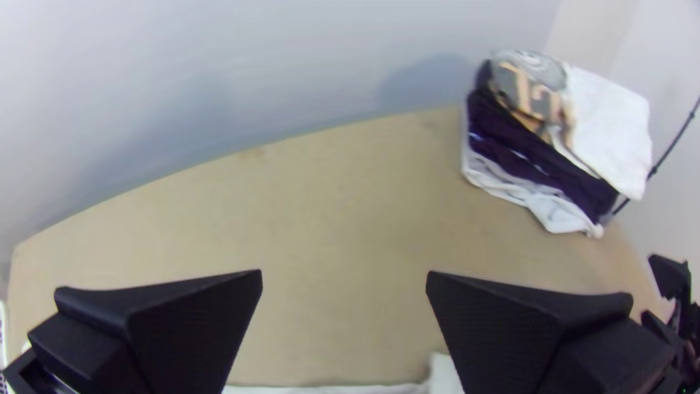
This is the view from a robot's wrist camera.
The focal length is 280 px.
The distance separating the surface at (157, 188) and the surface at (561, 85) is roughly 25.0 inches.
The distance between the lens and the surface at (157, 188) is 13.9 inches.
The distance between the lens and the surface at (381, 329) is 10.4 inches.
